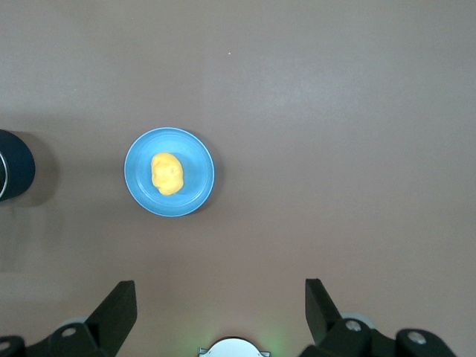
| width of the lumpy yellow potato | 2.5 inches |
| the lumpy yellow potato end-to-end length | 3.6 inches |
